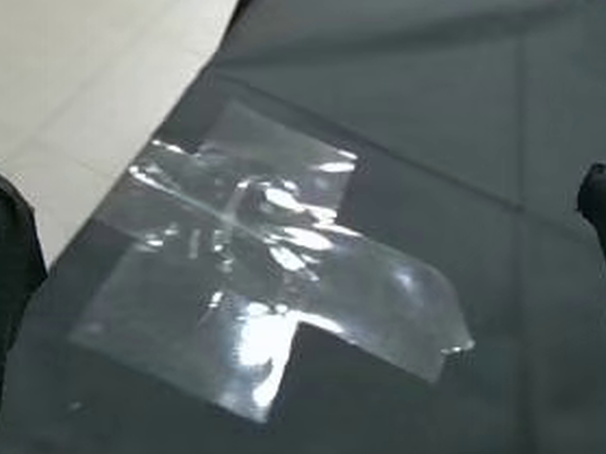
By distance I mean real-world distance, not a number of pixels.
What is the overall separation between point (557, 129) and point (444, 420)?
241 millimetres

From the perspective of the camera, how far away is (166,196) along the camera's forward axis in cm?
30.7

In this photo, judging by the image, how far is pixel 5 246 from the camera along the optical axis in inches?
3.48

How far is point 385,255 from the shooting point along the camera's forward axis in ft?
1.076

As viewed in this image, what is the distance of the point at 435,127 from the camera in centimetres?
42.1

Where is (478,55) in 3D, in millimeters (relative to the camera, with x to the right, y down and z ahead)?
(102, -100, 514)

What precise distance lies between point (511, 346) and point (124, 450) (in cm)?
14.6

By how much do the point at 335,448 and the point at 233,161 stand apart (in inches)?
4.96

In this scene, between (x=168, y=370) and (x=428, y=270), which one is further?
(x=428, y=270)

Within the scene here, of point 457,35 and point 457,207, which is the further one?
point 457,35

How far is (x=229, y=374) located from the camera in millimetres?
257

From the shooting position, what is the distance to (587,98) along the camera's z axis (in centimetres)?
52.0

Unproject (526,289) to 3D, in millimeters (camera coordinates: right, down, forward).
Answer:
(85, 23, 346)

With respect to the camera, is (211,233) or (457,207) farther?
(457,207)

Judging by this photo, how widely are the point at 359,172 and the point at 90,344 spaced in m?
0.154

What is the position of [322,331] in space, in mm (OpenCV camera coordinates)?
(6, 32, 285)

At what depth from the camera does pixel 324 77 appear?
421mm

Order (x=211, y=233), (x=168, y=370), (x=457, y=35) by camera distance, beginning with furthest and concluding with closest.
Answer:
(x=457, y=35)
(x=211, y=233)
(x=168, y=370)

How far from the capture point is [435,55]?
492 millimetres

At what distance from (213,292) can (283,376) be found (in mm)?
36

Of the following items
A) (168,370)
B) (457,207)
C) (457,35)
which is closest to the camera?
(168,370)

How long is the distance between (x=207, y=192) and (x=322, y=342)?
0.072 m

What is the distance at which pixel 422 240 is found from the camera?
0.345 meters
